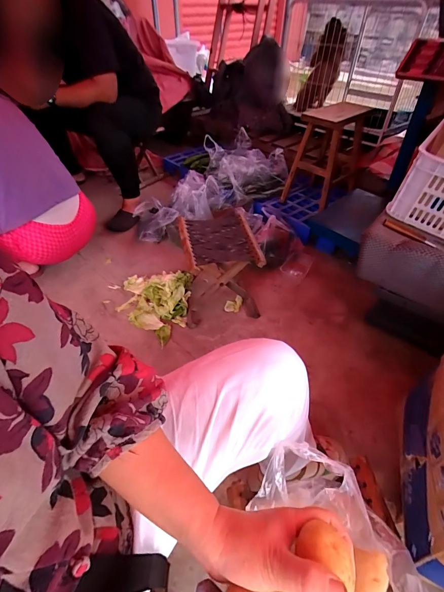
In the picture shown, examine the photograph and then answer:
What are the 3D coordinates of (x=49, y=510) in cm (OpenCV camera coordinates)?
(-15.2, 18.9, 26.8)

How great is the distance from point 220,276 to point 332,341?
485mm

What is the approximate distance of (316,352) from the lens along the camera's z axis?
3.624ft

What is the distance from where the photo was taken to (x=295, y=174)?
190.8cm

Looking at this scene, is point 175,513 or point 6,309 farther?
point 175,513

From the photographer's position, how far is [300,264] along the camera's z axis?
1.54 meters

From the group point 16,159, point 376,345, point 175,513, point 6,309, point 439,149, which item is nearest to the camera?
point 6,309

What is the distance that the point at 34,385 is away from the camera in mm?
240

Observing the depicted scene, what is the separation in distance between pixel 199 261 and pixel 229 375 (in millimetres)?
699

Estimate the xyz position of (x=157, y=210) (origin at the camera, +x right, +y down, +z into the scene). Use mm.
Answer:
(-403, -536, 1896)

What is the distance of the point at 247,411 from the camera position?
1.402ft

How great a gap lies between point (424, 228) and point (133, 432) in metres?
0.89

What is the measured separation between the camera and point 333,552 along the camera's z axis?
0.760 feet

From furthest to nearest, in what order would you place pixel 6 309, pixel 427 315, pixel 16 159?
pixel 16 159
pixel 427 315
pixel 6 309

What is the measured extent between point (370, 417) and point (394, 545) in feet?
1.72

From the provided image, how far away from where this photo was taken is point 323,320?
4.034 ft

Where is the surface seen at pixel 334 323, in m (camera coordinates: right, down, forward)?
(0.449, 0.110, 1.210)

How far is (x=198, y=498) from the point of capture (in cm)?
27.5

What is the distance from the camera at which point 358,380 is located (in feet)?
3.14

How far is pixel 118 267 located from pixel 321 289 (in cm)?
97.8

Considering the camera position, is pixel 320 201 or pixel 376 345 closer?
pixel 376 345

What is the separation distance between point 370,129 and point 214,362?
2.58 metres

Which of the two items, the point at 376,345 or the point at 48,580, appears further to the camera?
the point at 376,345
